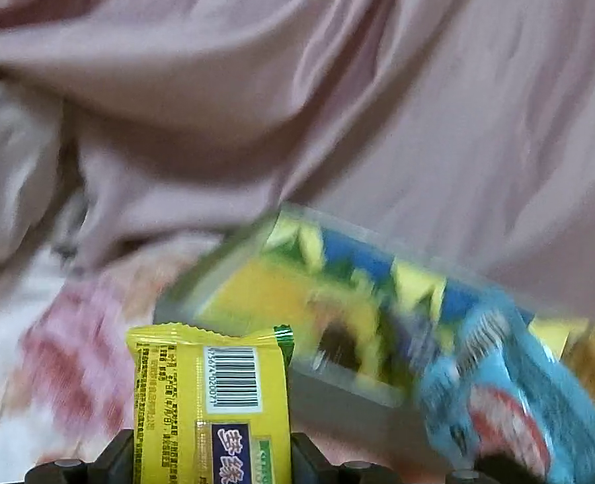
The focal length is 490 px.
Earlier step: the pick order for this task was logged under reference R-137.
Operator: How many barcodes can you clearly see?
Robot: One barcode
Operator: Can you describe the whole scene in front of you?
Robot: A yellow packet with a barcode and printed text is at the bottom, between the dark parts of the gripper. Behind it is an open box with a colourful picture inside, and a blue packet is on the right. Pinkish draped fabric fills the background, with floral-patterned cloth on the left.
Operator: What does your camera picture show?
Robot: It shows a yellow packet at a dark gripper, with a blue packet, a colourful box and draped pink fabric behind it.
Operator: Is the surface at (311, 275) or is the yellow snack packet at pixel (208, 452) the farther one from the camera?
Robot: the surface at (311, 275)
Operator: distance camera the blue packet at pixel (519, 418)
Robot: 140 millimetres
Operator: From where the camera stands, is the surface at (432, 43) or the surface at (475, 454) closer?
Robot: the surface at (475, 454)
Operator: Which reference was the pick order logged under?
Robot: The pick order was logged under reference R-137.
